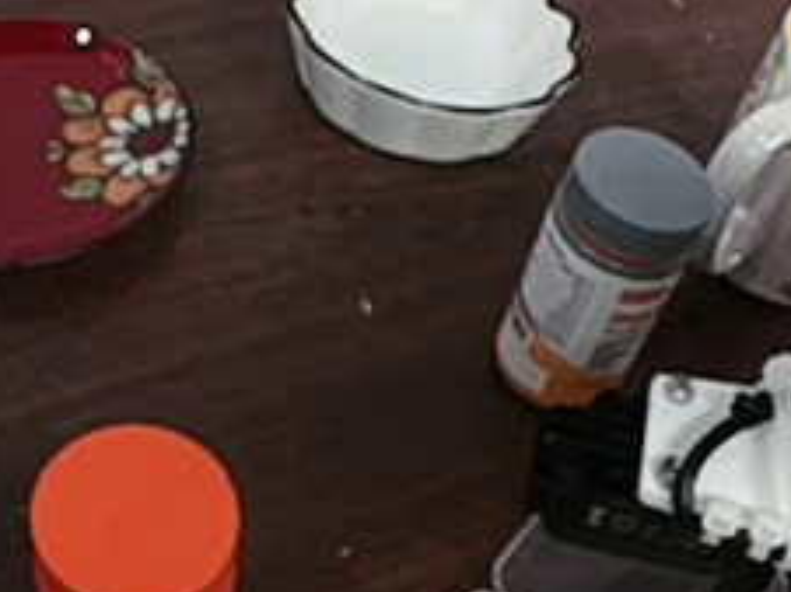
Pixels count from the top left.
Verify: width of the small bottle located at 635,197 > 0.1 meters?
Answer:
No
